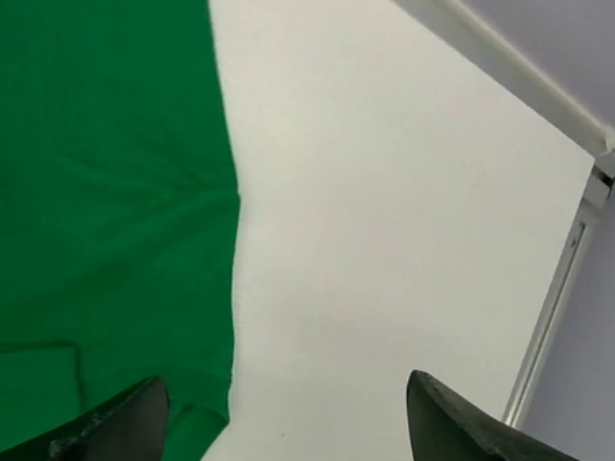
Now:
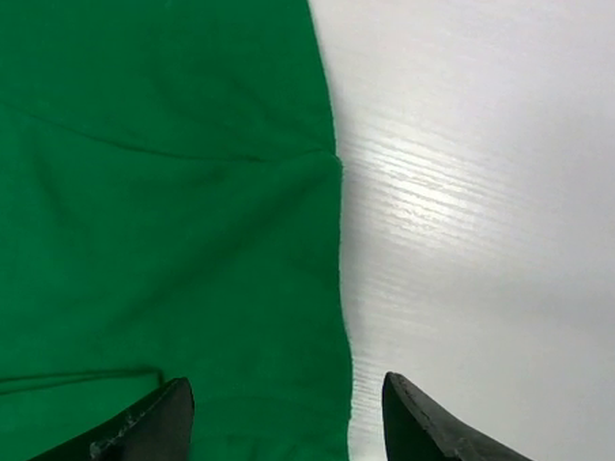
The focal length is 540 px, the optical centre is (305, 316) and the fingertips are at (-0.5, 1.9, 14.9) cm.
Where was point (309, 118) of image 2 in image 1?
[219, 163]
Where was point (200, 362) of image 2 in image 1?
[114, 338]
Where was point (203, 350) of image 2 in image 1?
[118, 327]
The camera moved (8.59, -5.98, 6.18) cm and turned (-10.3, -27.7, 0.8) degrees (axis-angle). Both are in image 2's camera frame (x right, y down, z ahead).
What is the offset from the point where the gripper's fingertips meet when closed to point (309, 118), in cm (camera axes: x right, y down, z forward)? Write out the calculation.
Match in image 1: (219, 163)
Lens distortion: small
With the camera's turn undone = (219, 163) rotated by (10.3, 27.7, -0.8) degrees = (488, 40)
Disparity in x = 488 - 309 = 179 px
Pixels from centre = 488 - 305 = 183 px
Depth = (focal length * move right - pixels from centre * move ahead) / disparity = (540 * 8.59 - 183 * 6.18) / 179 = (4638.6 - 1130.94) / 179 = 3507.66 / 179 = 19.6 cm
Right of the camera = (x - centre x) * depth / focal length = (309 - 305) * 19.6 / 540 = 0.1 cm
Down from the camera = (y - centre y) * depth / focal length = (118 - 316) * 19.6 / 540 = -7.2 cm
From the fingertips = (right, down, depth) - fingertips = (0.1, -7.2, 19.6) - (-0.5, 1.9, 14.9) = (0.6, -9.1, 4.7) cm
Between the fingers? no
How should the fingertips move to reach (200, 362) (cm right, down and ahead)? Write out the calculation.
Match in image 1: (114, 338)
Lens distortion: small
With the camera's turn undone = (114, 338) rotated by (10.3, 27.7, -0.8) degrees = (383, 241)
Disparity in x = 383 - 200 = 183 px
Pixels from centre = 383 - 305 = 78 px
Depth = (focal length * move right - pixels from centre * move ahead) / disparity = (540 * 8.59 - 78 * 6.18) / 183 = (4638.6 - 482.04) / 183 = 4156.56 / 183 = 22.7 cm
Right of the camera = (x - centre x) * depth / focal length = (200 - 305) * 22.7 / 540 = -4.4 cm
Down from the camera = (y - centre y) * depth / focal length = (362 - 316) * 22.7 / 540 = 1.9 cm
From the fingertips = (right, down, depth) - fingertips = (-4.4, 1.9, 22.7) - (-0.5, 1.9, 14.9) = (-3.9, 0.0, 7.8) cm
Between the fingers? no
